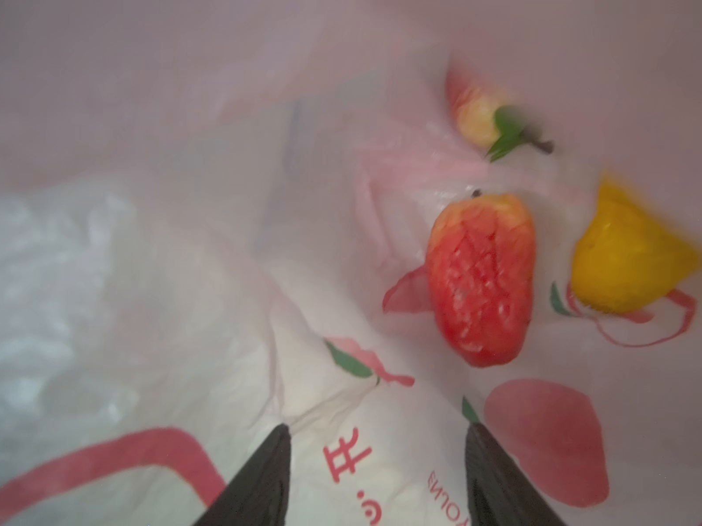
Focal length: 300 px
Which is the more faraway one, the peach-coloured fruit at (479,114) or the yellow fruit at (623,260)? The peach-coloured fruit.
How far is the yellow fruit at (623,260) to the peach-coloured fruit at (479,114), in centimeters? 9.3 cm.
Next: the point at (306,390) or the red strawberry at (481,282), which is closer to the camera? The red strawberry at (481,282).
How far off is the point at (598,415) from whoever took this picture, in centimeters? 12.4 cm.
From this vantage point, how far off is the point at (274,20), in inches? 9.8 in.
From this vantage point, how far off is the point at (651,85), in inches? 5.9 in.
